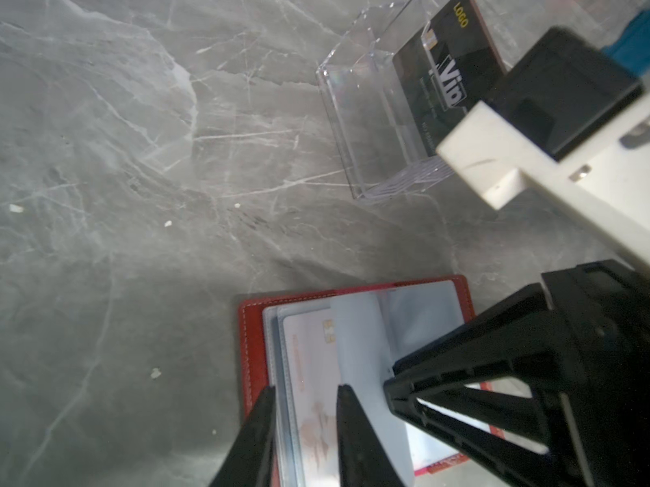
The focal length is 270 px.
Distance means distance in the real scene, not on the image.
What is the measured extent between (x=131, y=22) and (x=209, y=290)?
0.174 metres

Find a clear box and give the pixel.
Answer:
(356, 126)

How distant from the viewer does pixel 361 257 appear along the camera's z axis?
0.608 feet

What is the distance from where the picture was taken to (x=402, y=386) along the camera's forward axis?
0.471 feet

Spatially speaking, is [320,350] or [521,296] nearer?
[521,296]

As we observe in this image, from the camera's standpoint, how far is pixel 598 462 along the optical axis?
0.257 feet

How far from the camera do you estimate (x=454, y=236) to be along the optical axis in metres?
0.216

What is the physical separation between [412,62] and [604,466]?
21.6cm

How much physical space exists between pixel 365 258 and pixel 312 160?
0.242ft

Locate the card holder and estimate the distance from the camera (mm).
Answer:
(251, 358), 147 mm

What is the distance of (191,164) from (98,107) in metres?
0.060

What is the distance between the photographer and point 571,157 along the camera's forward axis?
0.090 meters

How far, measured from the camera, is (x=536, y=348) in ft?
0.311

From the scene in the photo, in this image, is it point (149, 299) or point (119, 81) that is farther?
point (119, 81)

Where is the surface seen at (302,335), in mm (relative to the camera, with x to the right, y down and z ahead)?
(-13, 49, 155)

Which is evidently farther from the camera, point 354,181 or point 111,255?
point 354,181

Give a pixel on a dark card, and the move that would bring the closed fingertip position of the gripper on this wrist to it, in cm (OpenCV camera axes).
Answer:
[447,72], offset (8.6, -15.7, 9.1)

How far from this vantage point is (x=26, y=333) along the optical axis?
0.389 ft

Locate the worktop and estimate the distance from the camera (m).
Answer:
[81,189], 0.140 m

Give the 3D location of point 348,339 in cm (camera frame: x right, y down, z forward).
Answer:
(1.3, 5.4, 16.3)

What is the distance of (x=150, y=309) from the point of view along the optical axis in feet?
0.452

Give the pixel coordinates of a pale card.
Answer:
(310, 371)
